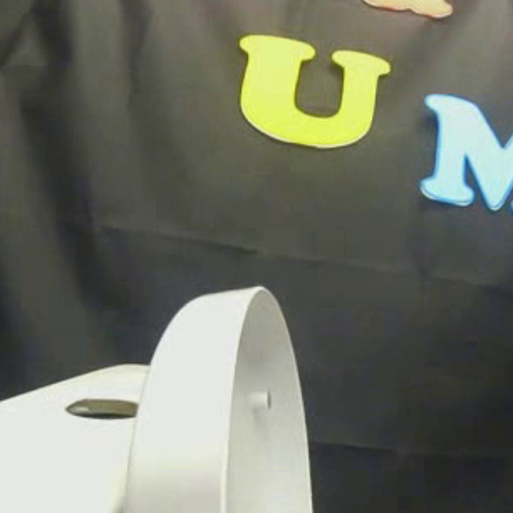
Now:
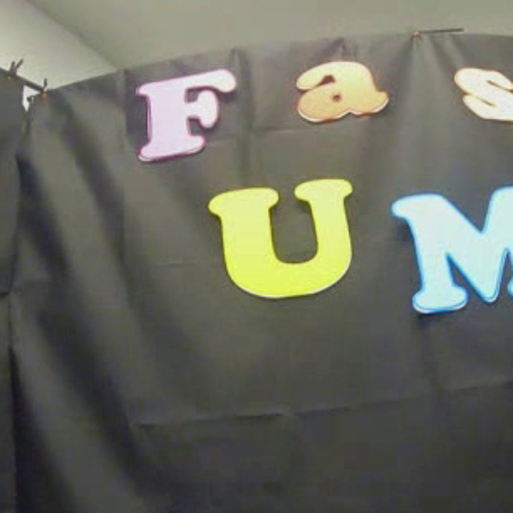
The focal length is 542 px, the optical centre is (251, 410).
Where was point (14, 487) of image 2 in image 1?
out of view
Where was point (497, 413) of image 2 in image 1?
[463, 311]
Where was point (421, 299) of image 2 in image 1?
[429, 184]
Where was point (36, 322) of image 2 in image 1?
[17, 105]
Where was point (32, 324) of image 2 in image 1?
[13, 106]
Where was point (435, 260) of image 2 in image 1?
[452, 155]
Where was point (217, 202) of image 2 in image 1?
[249, 40]
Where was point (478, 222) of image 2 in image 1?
[502, 138]
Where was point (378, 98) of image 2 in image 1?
[442, 7]
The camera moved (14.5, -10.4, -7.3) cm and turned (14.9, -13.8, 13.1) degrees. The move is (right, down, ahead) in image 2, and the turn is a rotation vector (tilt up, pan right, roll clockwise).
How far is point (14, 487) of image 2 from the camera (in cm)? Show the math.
Match in image 1: out of view, so can't triangulate
Depth ~ 119.3 cm
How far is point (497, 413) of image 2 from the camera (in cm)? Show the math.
Match in image 1: (463, 311)
Lens distortion: too large to triangulate
Depth ~ 104.3 cm
